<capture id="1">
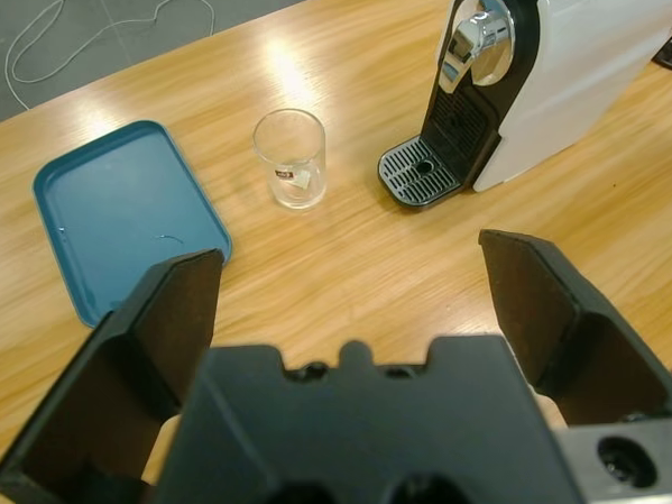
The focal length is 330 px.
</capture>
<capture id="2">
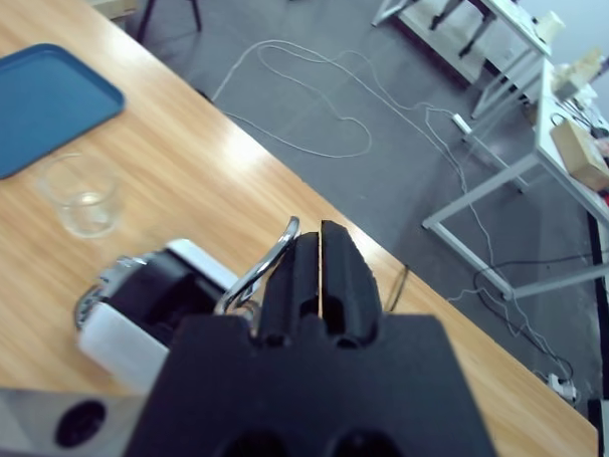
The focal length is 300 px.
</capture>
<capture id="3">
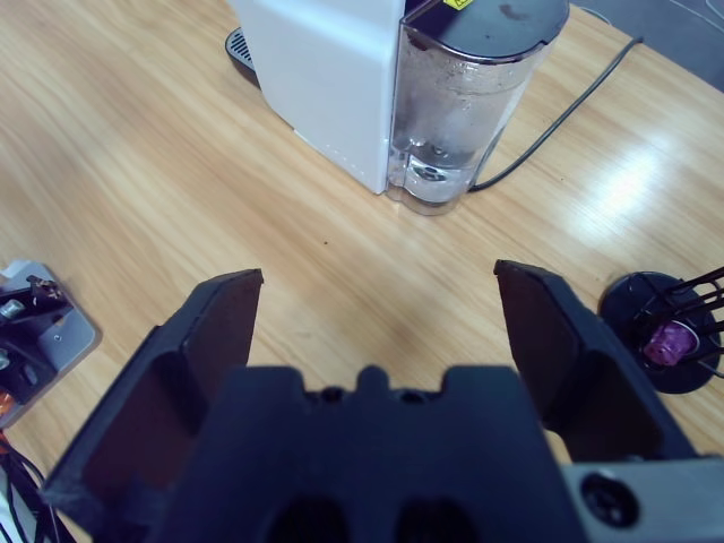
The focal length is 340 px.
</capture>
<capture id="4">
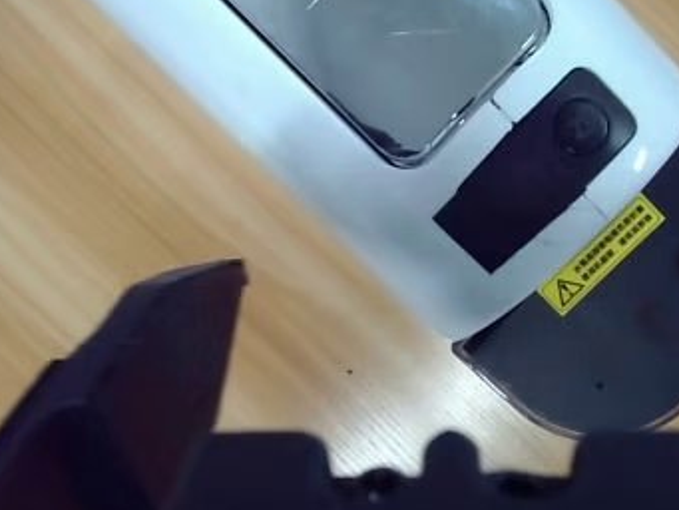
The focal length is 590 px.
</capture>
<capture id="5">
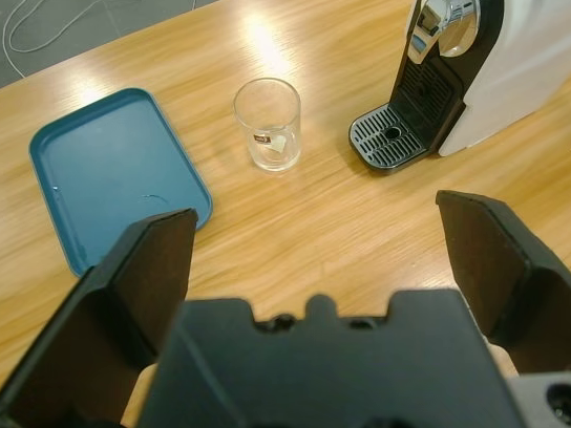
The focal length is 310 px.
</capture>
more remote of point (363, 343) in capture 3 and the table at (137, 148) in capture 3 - the table at (137, 148) in capture 3
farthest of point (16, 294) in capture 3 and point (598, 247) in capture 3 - point (598, 247) in capture 3
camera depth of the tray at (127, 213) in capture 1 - 40.0cm
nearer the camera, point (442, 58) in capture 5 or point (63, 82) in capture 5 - point (442, 58) in capture 5
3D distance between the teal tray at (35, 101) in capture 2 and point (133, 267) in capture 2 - 41.8cm
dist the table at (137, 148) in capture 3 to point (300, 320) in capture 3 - 26.6cm
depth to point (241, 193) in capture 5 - 39.6cm
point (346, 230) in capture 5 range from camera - 36.7cm
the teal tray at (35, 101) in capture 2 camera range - 43.9cm
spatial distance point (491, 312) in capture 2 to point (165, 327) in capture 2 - 200.7cm
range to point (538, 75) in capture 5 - 30.7cm
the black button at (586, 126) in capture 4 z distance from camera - 12.6cm
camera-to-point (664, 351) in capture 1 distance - 32.9cm
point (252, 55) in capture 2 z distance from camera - 190.3cm
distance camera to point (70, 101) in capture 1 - 47.0cm
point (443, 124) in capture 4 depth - 13.3cm
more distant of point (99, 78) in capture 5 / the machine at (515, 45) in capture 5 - point (99, 78) in capture 5
